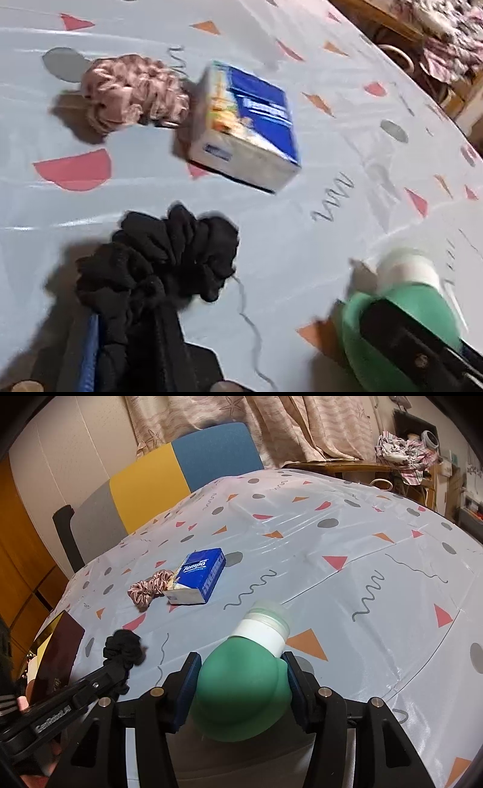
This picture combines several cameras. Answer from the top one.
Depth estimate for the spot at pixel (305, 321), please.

174 mm.

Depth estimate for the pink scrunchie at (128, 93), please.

169 mm.

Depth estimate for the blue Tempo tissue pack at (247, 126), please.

204 mm.

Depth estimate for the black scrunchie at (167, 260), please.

127 mm.

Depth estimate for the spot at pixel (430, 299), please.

173 mm.

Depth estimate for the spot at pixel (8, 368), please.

95 mm.

